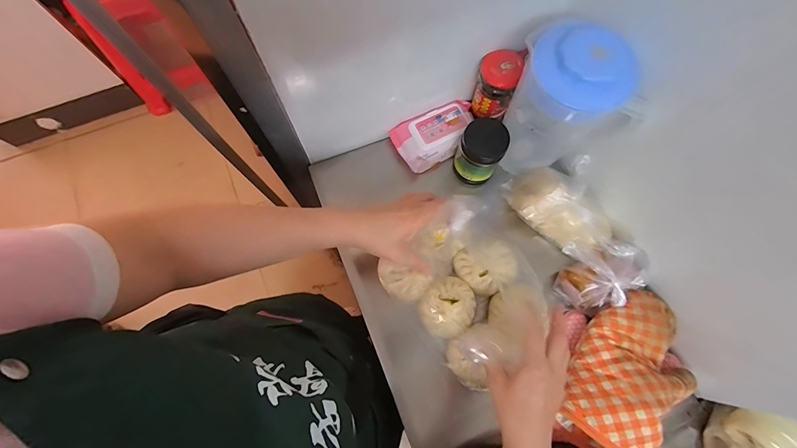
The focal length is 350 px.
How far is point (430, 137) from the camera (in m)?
0.587
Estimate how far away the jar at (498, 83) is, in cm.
56.1
